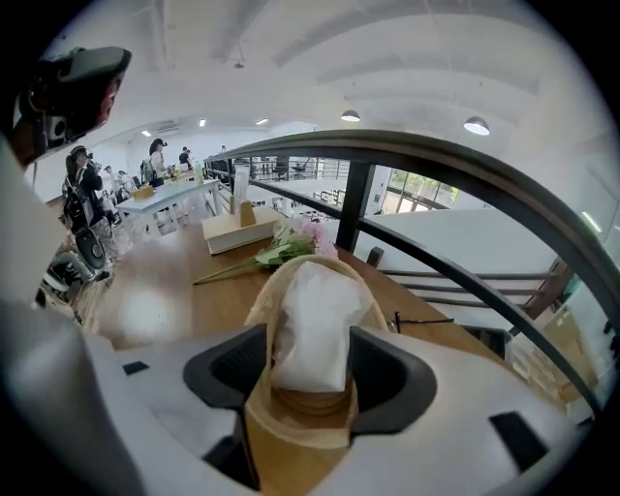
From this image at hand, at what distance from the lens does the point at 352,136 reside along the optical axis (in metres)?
0.295

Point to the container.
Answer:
(290, 426)

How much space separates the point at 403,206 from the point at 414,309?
7.995 meters

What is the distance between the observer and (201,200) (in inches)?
108.76

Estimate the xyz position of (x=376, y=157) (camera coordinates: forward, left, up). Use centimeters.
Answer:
(29.3, -15.5, 22.2)

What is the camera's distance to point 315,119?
12.971 feet

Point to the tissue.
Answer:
[311,325]

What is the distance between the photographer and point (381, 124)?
176.45 inches

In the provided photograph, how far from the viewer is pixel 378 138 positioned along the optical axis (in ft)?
0.847

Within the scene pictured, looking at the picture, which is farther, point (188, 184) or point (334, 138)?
point (188, 184)

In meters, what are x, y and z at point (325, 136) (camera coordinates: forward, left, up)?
(0.342, -0.040, 0.320)

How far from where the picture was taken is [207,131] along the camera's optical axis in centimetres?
460.1

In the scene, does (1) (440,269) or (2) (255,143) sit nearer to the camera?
(1) (440,269)

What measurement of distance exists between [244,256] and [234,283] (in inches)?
3.50

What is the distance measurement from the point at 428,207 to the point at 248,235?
7.834 metres

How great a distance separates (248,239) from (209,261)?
115 mm

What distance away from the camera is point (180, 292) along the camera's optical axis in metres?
0.241

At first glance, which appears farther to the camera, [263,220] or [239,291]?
[263,220]

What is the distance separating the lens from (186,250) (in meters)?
0.348
